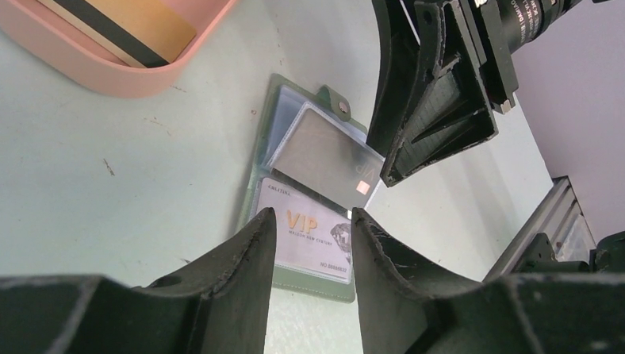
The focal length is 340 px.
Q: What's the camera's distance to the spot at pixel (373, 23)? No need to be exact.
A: about 38 centimetres
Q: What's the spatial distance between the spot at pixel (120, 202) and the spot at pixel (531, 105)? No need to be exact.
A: about 70 centimetres
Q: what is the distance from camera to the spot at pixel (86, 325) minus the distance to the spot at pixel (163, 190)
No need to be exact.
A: about -17 centimetres
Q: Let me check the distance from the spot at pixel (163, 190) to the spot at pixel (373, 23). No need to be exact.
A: about 30 centimetres
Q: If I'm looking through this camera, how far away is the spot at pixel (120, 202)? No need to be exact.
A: about 19 centimetres
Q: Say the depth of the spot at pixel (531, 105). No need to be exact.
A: about 64 centimetres
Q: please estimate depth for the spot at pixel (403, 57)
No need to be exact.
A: about 24 centimetres
